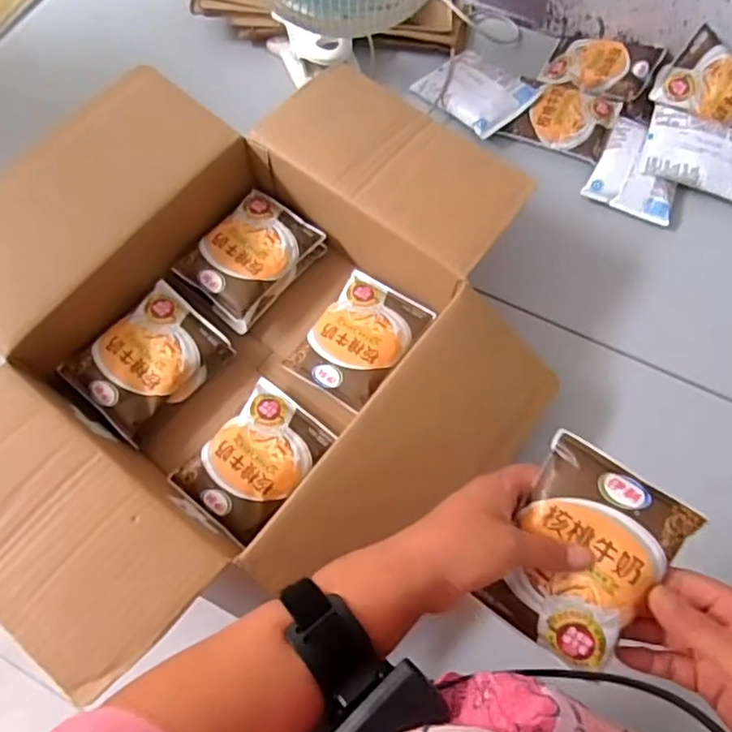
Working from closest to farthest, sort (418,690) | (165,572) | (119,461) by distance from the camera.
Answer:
1. (418,690)
2. (165,572)
3. (119,461)

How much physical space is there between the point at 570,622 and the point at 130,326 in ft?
1.50

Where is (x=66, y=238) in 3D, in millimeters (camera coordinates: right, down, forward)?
(-273, -116, 582)

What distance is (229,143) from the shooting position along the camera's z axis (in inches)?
24.45

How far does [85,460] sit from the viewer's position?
51.0 centimetres

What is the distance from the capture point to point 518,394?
56.8cm

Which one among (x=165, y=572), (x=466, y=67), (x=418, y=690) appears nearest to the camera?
(x=418, y=690)

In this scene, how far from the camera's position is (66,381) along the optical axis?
603 millimetres

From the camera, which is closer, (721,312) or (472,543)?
(472,543)

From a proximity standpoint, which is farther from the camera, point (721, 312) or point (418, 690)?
point (721, 312)

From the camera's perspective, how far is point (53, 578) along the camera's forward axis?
47.3cm

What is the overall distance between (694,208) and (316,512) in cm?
54.7

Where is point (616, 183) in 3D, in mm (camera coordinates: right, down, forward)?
(281, -205, 717)

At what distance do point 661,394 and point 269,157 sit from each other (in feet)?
1.47

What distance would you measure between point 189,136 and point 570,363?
0.44m

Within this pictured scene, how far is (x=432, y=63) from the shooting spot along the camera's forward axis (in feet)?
2.69

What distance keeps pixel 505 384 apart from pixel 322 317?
0.20 meters

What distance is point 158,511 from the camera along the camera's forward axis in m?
0.49

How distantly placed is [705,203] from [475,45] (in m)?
0.35

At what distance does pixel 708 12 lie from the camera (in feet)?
2.37

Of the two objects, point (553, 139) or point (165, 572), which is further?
point (553, 139)

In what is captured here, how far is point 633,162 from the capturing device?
2.369 ft

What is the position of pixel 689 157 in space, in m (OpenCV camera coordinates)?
(0.361, -0.233, 0.713)
